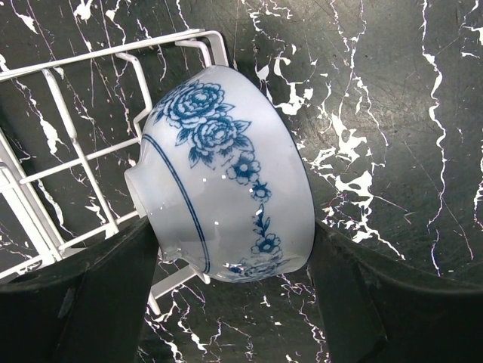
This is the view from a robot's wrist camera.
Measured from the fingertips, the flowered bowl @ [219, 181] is 5 centimetres away.
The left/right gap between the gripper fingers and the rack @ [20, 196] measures 18 centimetres to the left.
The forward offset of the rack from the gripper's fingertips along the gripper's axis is 7 centimetres.
